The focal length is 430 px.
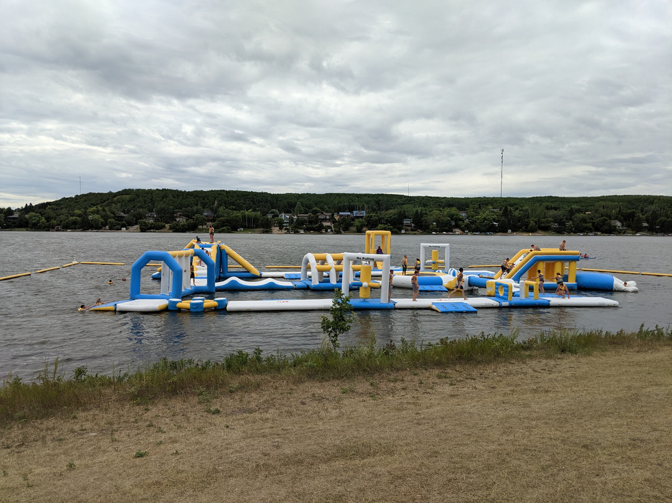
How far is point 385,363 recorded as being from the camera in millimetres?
8484

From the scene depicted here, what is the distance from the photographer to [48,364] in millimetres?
10727

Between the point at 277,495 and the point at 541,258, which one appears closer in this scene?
the point at 277,495

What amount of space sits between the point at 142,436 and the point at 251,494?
2223 mm

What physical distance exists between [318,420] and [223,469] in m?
1.66

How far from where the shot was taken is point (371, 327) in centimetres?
1484

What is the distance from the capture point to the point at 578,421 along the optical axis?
5762 millimetres

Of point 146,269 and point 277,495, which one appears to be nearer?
point 277,495

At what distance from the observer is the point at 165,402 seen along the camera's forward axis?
6.77 metres

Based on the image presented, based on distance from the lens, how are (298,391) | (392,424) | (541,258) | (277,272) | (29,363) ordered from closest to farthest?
(392,424) → (298,391) → (29,363) → (541,258) → (277,272)

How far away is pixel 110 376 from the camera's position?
8.77 m

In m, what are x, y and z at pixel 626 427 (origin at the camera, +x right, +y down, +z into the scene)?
(3.69, 2.24, 5.51)

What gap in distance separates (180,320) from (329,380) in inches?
384

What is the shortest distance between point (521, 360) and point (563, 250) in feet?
51.8

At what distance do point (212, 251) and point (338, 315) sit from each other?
15894mm

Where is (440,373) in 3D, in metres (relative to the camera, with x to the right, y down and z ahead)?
(1.96, 2.29, 8.13)

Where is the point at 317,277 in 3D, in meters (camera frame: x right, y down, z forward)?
(-0.99, 1.35, 22.72)

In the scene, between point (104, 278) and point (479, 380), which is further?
point (104, 278)

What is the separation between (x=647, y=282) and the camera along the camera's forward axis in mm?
29297

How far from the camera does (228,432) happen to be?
5598 mm

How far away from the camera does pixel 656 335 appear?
11.2 meters

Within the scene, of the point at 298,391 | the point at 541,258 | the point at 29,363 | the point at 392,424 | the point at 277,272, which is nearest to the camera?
the point at 392,424

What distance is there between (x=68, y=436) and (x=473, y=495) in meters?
5.02
